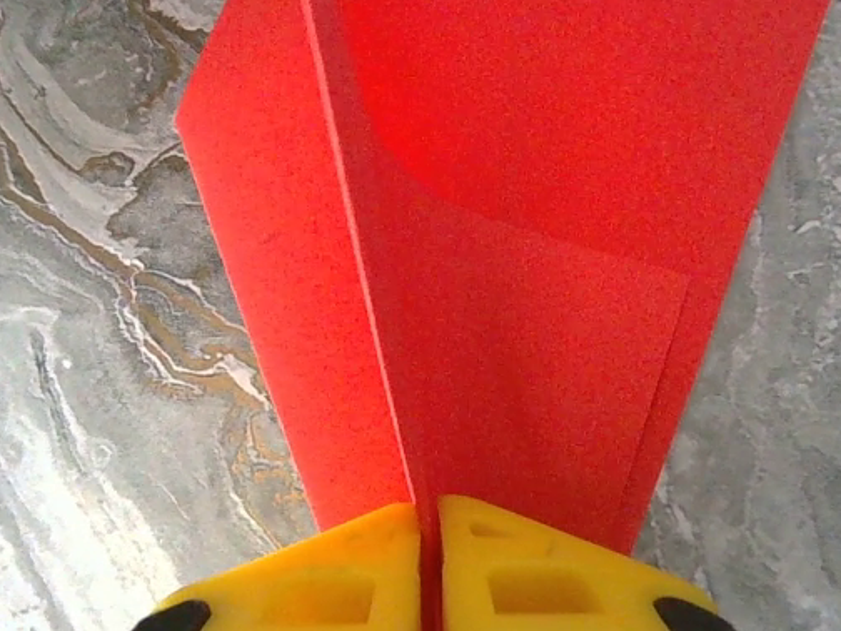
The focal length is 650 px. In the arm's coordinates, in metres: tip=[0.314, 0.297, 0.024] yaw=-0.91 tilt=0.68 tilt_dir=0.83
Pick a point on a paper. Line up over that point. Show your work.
Paper: pixel (524, 184)
Spot straight below the gripper: (437, 526)
Error right in the picture ≈ 0.016 m
Error up in the picture ≈ 0.053 m
Picture right, in the arm's axes = (cos(yaw), sin(yaw)) = (cos(-0.91), sin(-0.91)) = (0.614, -0.790)
Picture up, in the arm's axes = (-sin(yaw), cos(yaw)) = (0.790, 0.614)
Move = error right × picture right + error up × picture up = 0.016 × (0.614, -0.790) + 0.053 × (0.790, 0.614) = (0.052, 0.020) m
New position = tip + move = (0.314, 0.297) + (0.052, 0.020) = (0.366, 0.317) m
Distance to move = √(0.052² + 0.020²) = 0.056 m
Lined up before the move (within 0.02 m)? 0.056 ≥ 0.02, so no
